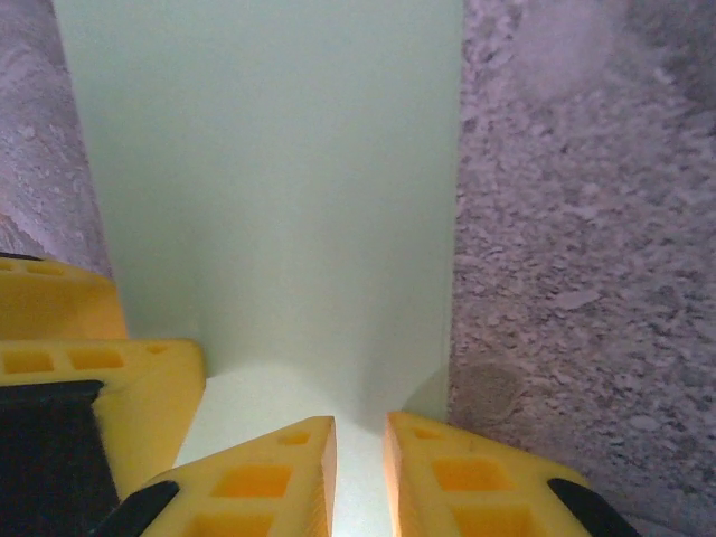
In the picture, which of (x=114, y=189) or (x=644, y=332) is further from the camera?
(x=114, y=189)

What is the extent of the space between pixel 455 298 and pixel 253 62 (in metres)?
0.061

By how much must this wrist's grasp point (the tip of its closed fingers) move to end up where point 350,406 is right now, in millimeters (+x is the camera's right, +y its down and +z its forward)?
(-3, -4, 6)

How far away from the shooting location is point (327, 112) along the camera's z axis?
3.16 inches

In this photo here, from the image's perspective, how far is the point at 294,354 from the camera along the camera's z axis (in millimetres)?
104

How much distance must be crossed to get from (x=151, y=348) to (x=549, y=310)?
0.089 meters

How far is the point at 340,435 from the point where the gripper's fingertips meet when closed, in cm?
1.2

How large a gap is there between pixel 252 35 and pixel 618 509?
107 millimetres

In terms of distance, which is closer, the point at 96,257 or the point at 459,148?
the point at 459,148

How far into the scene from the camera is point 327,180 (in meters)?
0.085

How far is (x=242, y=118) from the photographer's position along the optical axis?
3.66 inches

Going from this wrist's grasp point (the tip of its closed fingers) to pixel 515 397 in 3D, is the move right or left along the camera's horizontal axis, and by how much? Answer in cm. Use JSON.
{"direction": "right", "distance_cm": 2.6}

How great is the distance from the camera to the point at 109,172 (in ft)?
0.413

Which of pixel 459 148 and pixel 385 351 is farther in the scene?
pixel 385 351

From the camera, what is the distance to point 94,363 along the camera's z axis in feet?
0.308

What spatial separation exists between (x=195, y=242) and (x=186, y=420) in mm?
45

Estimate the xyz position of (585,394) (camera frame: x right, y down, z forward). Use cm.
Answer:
(3.5, 1.9, 6.7)

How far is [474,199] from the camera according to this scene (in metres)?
0.069

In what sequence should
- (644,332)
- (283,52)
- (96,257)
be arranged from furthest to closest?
(96,257), (283,52), (644,332)

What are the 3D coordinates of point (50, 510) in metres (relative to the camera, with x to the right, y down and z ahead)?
(-0.055, 0.043, 0.077)

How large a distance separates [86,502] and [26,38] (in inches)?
5.63

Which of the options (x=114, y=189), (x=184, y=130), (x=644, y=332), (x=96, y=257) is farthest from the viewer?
(x=96, y=257)

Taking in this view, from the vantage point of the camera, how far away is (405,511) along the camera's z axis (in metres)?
0.070

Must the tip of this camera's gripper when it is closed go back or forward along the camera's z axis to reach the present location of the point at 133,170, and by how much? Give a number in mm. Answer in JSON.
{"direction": "forward", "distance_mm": 25}

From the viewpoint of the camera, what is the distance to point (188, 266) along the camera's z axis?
0.379 ft

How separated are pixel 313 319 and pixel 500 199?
0.050 meters

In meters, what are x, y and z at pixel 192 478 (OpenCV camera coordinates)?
(-0.025, 0.031, 0.065)
